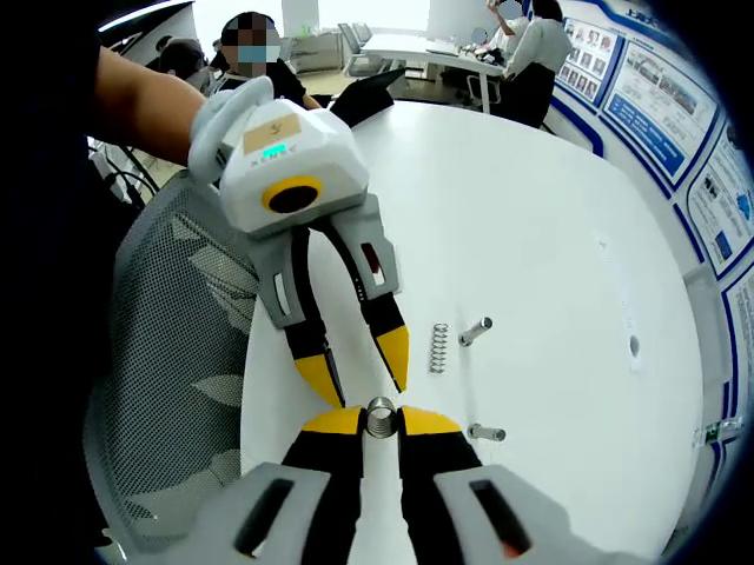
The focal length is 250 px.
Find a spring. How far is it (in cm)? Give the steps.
Location: (438, 352)
Edges: (436, 373), (441, 323)
Apparent span = sqrt((441 - 436)**2 + (373 - 323)**2) = 50 px
Real span ~ 5.3 cm
Distance from the camera = focal length * real span / apparent span = 250 * 5.3 / 50 = 26.5 cm
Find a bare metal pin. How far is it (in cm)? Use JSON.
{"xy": [467, 338], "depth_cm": 24.5}
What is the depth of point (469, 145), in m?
0.441
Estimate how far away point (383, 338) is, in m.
0.149
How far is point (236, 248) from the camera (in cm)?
27.3
